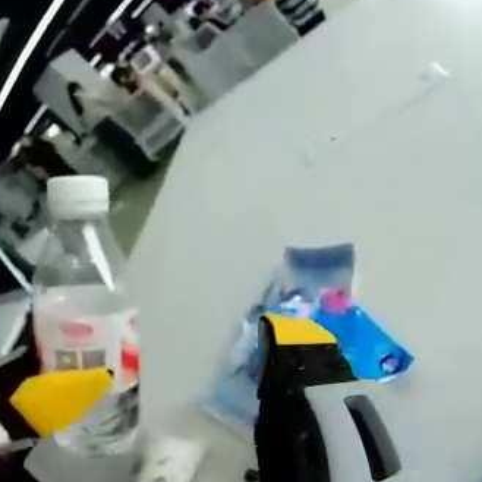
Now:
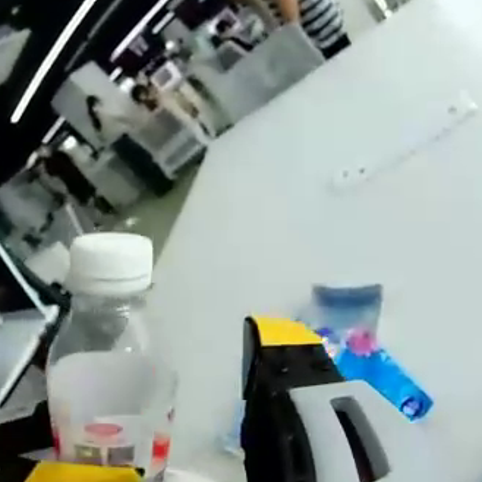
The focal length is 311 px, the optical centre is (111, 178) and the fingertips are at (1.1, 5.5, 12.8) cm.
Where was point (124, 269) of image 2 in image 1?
[86, 193]
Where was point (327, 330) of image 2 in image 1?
[300, 290]
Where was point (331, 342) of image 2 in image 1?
[305, 301]
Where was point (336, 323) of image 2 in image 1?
[309, 283]
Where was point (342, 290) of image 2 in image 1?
[313, 250]
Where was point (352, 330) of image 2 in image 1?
[326, 289]
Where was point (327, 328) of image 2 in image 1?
[300, 289]
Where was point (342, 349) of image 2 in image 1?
[316, 308]
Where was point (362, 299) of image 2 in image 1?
[334, 259]
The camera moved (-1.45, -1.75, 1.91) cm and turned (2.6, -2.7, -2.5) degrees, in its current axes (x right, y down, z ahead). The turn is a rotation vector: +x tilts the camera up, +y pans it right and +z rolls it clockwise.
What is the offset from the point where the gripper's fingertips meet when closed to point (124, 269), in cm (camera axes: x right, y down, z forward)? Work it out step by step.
Same point in image 1: (86, 193)
Lens distortion: small
Corrected for the turn = (86, 193) rotated by (-2.6, 2.7, 2.5) degrees = (100, 206)
Parallax in y = 206 - 269 = -63 px
Pixels from centre = 206 - 178 = 28 px
Depth = (focal length · move down - pixels from centre · move ahead) / parallax = (311 · (-1.75) - 28 · 1.91) / (-63) = (-544.25 - 53.48) / (-63) = -597.73 / (-63) = 9.5 cm
Right of the camera = (x - centre x) · depth / focal length = (124 - 111) · 9.5 / 311 = 0.4 cm
Down from the camera = (y - centre y) · depth / focal length = (269 - 178) · 9.5 / 311 = 2.8 cm
From the fingertips = (right, down, depth) - fingertips = (0.4, 2.8, 9.5) - (1.1, 5.5, 12.8) = (-0.7, -2.7, -3.3) cm
If I closed now, would that point be between the fingertips? no
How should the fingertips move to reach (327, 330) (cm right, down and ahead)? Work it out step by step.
Same point in image 1: (300, 290)
Lens distortion: too large to triangulate
Depth ≈ 23.9 cm
Right of the camera ≈ 22.7 cm
Down from the camera ≈ 16.0 cm
From the fingertips = (right, down, depth) - fingertips = (22.7, 16.0, 23.9) - (1.1, 5.5, 12.8) = (21.6, 10.5, 11.1) cm
If I closed now, would that point be between the fingertips? no
